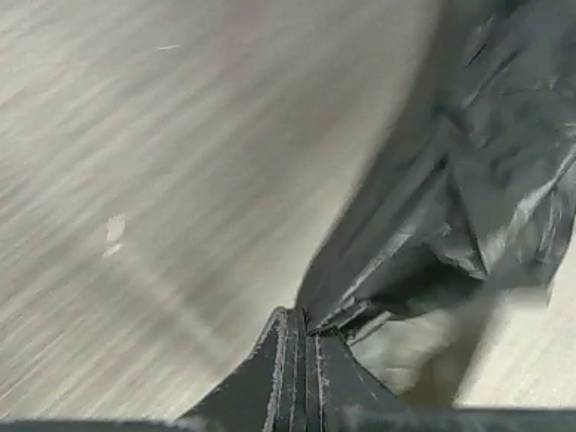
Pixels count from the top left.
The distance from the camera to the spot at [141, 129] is 33 centimeters.
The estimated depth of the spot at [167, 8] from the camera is 35 centimeters.
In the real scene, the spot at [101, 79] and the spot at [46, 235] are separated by 9 centimeters, point to point.
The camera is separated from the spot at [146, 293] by 32 centimeters.
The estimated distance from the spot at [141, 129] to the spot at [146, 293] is 9 centimeters.
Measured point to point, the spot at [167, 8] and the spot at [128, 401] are 22 centimeters apart.
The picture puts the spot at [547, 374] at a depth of 38 centimeters.
